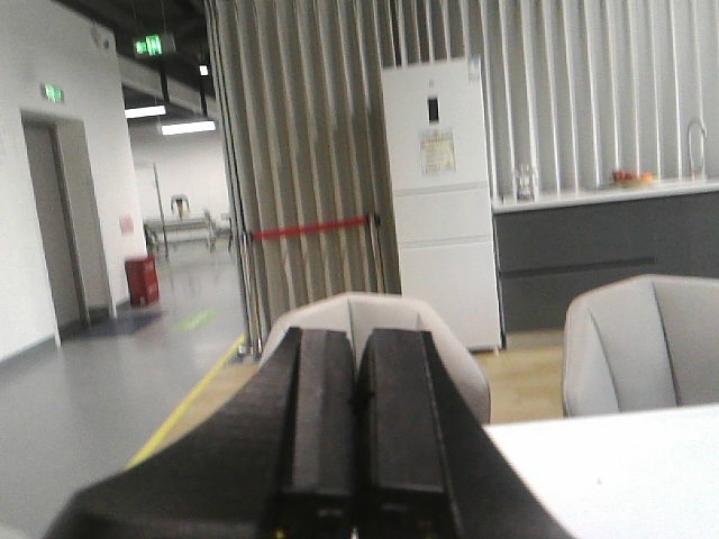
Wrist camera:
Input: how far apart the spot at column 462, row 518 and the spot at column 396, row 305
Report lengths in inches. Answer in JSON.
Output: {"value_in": 45.9}
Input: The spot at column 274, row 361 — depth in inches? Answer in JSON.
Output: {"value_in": 3.9}
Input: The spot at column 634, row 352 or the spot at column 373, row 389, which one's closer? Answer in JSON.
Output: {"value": "spot at column 373, row 389"}
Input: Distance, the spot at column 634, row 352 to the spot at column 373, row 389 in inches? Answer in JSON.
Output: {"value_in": 44.7}
